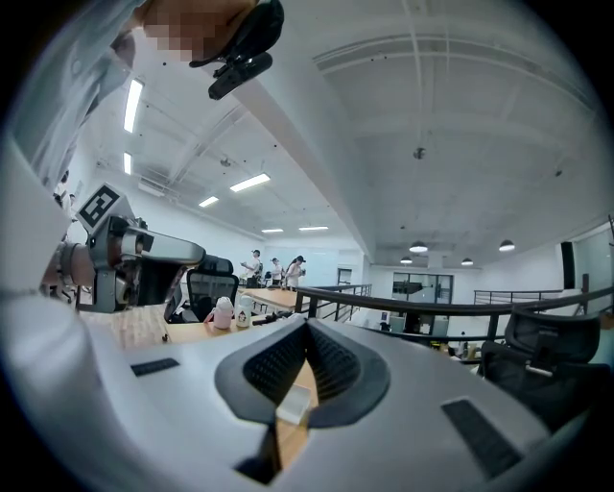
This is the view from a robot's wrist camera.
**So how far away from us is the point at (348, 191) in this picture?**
approx. 208.7 centimeters

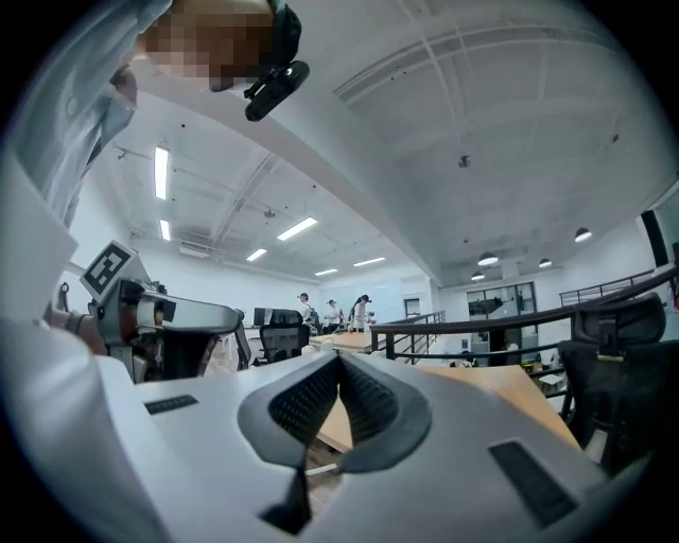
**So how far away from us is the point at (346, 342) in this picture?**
approx. 194.2 centimeters

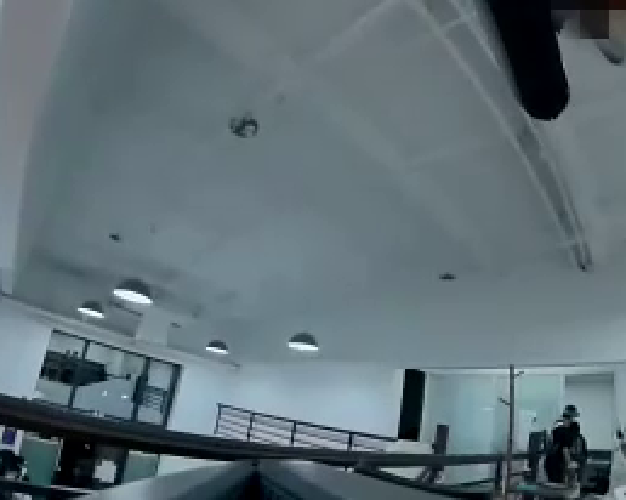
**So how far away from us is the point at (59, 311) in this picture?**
approx. 500.1 centimeters

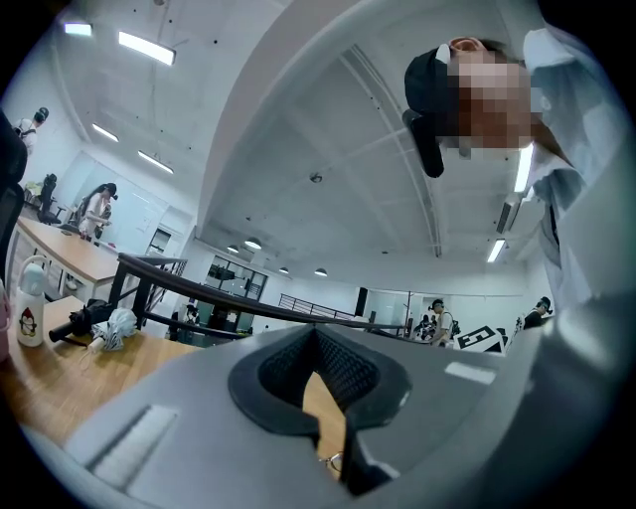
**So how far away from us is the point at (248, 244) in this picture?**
approx. 413.4 centimeters

